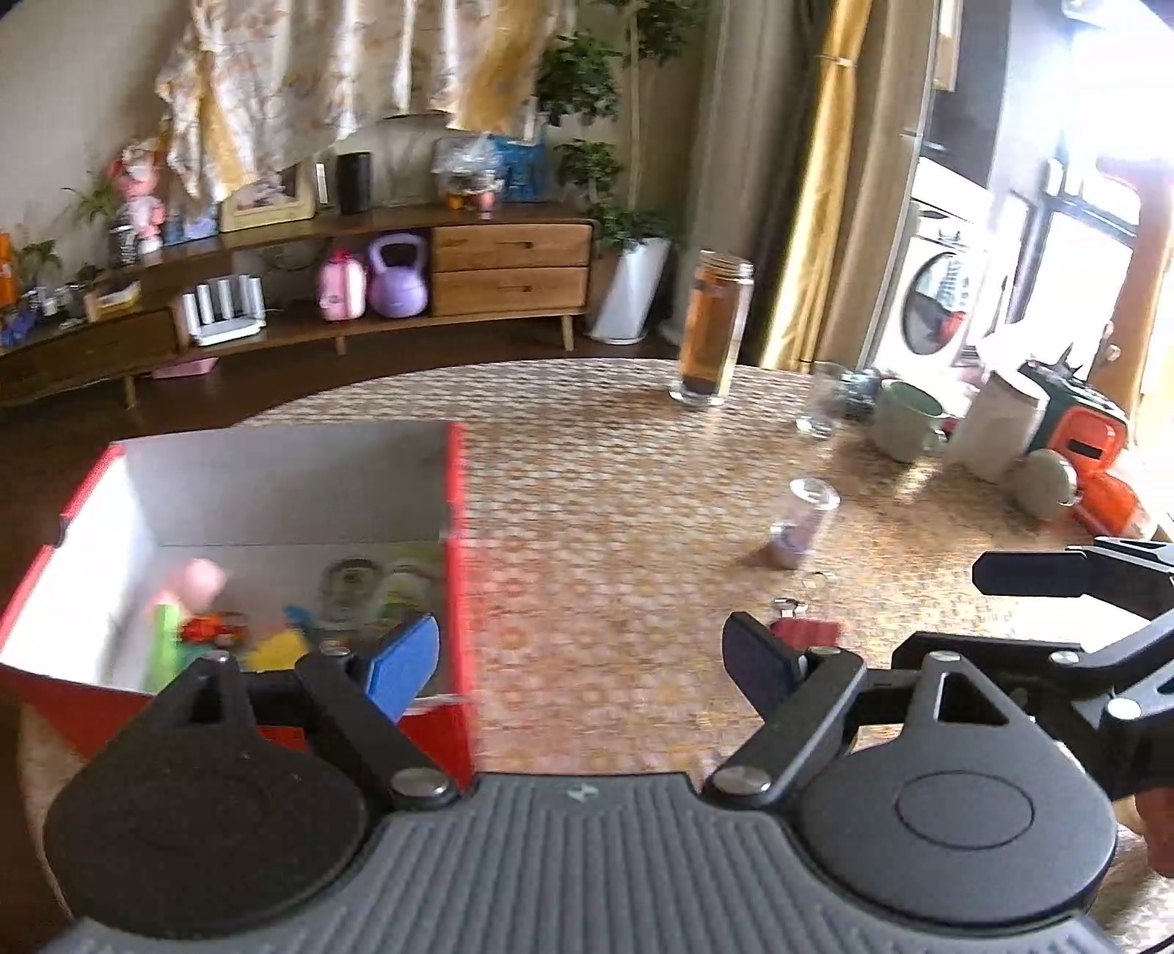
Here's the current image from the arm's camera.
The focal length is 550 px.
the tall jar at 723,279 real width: 6 centimetres
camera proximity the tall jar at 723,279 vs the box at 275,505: The box
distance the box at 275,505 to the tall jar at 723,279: 48 centimetres
